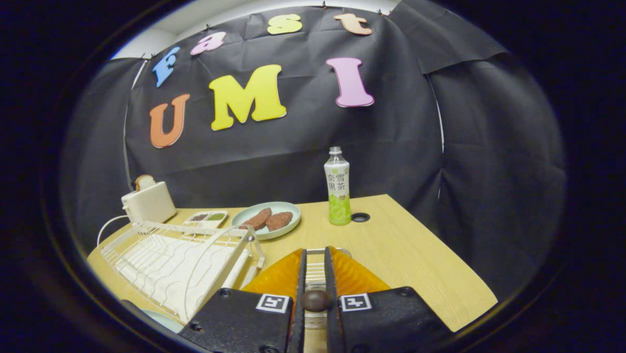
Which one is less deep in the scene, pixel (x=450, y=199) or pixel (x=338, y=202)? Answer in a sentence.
Looking at pixel (x=450, y=199) and pixel (x=338, y=202), what sits nearer the lens is pixel (x=338, y=202).

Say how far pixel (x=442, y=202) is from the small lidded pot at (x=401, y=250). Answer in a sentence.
I can't see the small lidded pot here.

